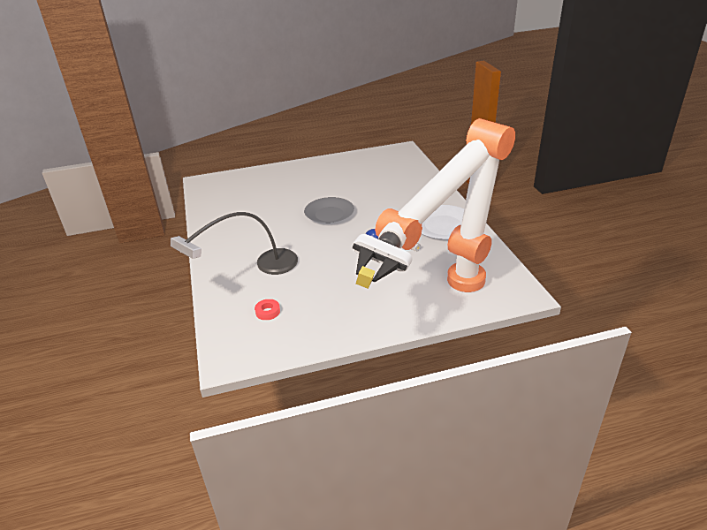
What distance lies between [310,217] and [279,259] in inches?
9.56

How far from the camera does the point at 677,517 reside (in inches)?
69.50

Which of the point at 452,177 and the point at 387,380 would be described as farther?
the point at 387,380

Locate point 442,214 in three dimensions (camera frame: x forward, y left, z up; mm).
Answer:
(1895, -292, 167)

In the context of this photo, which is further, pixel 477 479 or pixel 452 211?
pixel 452 211

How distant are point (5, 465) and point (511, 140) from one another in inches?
78.33

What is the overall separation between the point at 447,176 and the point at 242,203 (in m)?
0.881

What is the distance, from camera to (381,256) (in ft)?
4.292

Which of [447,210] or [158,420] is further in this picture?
[158,420]

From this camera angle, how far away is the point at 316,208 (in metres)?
1.957

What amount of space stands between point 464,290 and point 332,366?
426 millimetres

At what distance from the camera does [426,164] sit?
2.201 m

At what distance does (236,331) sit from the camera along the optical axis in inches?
58.44

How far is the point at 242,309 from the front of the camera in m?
1.555

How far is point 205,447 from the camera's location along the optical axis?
43.51 inches

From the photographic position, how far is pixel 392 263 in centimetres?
128.8

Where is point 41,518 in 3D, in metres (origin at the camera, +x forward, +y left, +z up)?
(1.853, 1.004, -0.814)
